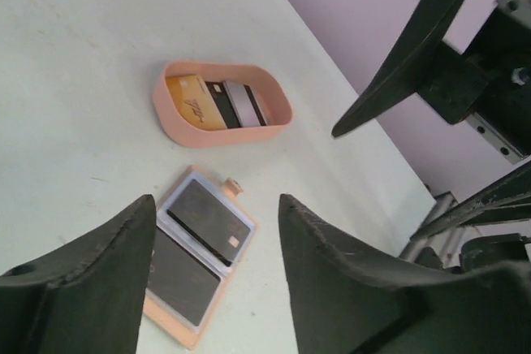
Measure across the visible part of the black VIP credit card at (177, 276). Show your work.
True size: about 4.8 cm
Opposite edges: (160, 298), (193, 257)
Size in the image = sqrt((193 - 160)^2 + (298 - 257)^2) = 53 px
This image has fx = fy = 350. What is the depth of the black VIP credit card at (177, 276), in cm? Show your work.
Depth = focal length * true size / size in the image = 350 * 4.8 / 53 = 31.7 cm
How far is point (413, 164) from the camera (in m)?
0.747
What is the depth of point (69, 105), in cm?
35.3
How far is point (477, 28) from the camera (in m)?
0.601
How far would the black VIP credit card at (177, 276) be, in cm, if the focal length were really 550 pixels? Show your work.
Depth = focal length * true size / size in the image = 550 * 4.8 / 53 = 49.8 cm
